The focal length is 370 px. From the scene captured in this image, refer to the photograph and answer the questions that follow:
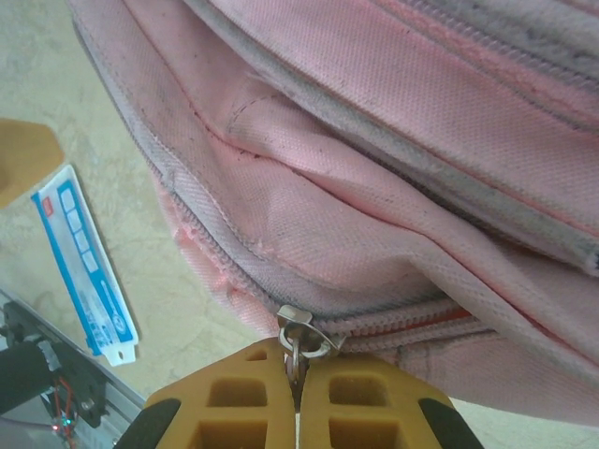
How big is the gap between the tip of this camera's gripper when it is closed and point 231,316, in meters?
0.182

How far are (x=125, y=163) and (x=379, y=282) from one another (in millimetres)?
280

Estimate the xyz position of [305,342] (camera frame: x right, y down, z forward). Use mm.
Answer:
(1, 24, 73)

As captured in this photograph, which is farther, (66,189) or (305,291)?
(66,189)

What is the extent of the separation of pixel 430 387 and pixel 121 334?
0.347 meters

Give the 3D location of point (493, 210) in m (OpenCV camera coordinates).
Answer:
(0.036, -0.003, 0.069)

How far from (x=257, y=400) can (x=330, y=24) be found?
75 millimetres

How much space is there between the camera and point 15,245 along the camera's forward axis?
429 millimetres

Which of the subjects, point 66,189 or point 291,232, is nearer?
point 291,232

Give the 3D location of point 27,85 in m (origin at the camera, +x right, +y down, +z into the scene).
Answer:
(-0.264, -0.133, 0.349)

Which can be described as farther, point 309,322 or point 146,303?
point 146,303

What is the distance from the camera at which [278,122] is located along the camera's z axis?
0.083m

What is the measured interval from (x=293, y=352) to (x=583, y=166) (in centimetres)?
6.3

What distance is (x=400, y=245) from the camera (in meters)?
0.068

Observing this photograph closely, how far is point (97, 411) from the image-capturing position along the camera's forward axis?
38.6 cm

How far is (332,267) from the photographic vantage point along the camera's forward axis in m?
0.069

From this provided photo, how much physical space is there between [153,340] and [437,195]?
312 mm

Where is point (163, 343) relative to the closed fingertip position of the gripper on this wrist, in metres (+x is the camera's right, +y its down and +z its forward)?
(-0.120, 0.068, 0.219)

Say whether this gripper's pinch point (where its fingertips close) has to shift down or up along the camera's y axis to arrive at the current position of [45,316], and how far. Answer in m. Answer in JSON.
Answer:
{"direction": "down", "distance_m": 0.074}

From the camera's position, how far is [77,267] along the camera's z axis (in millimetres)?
360

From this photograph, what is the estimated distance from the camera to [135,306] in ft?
1.064

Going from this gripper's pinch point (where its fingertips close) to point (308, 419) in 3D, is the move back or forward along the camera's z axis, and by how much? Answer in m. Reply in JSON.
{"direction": "back", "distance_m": 0.035}

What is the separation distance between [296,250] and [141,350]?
0.318m

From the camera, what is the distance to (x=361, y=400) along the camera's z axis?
7.3cm

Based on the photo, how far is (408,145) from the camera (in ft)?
0.233
